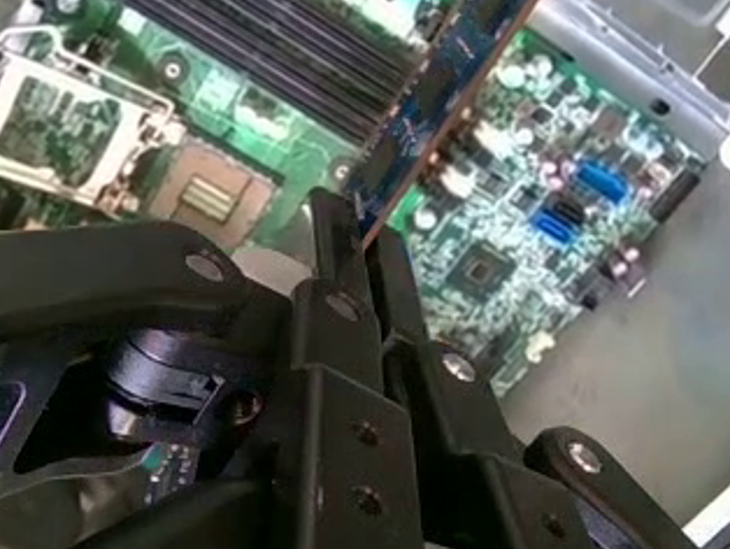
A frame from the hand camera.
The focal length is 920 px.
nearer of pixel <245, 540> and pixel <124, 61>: Pixel <245, 540>
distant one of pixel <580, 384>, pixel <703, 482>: Pixel <580, 384>
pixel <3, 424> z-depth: 9.1 cm
